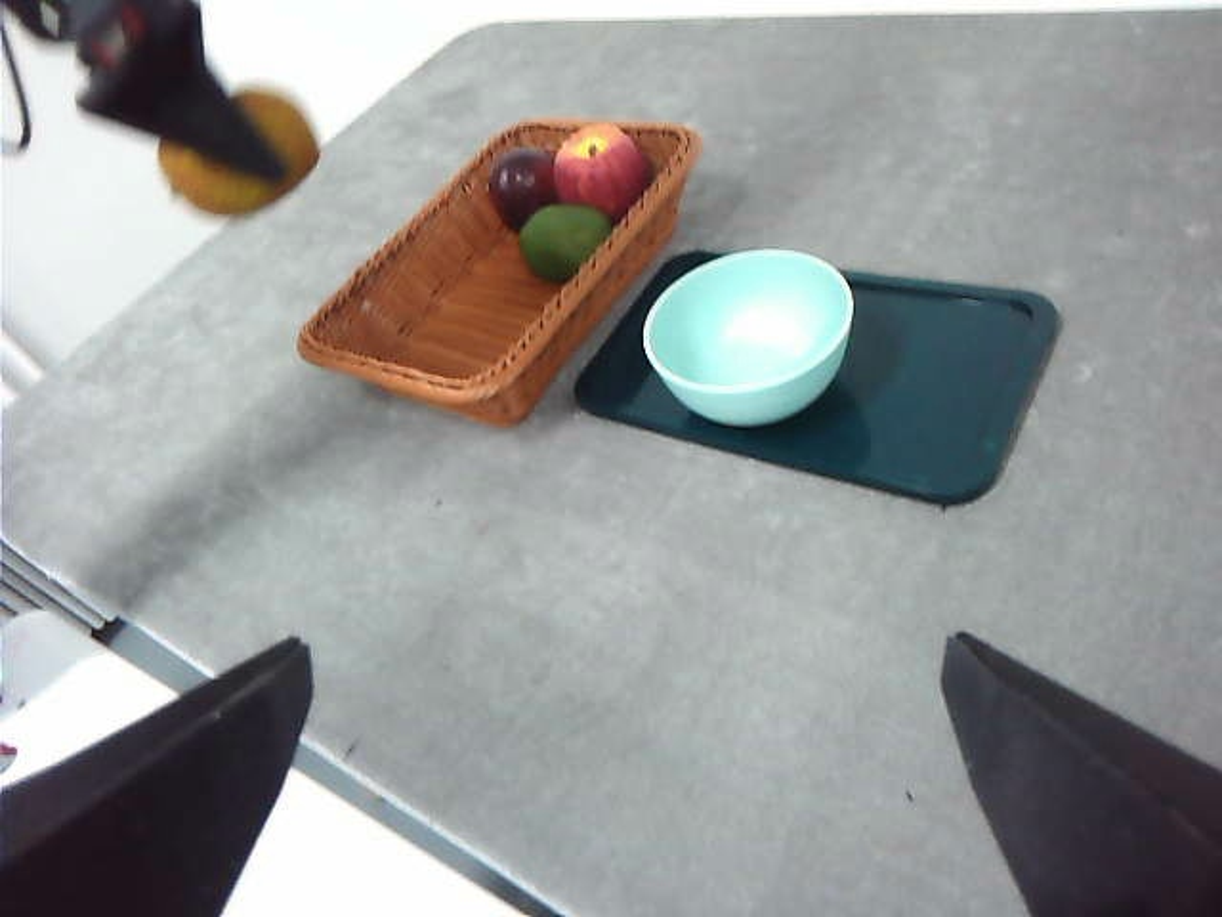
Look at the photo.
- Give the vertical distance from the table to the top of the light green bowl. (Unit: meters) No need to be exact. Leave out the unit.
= 0.06
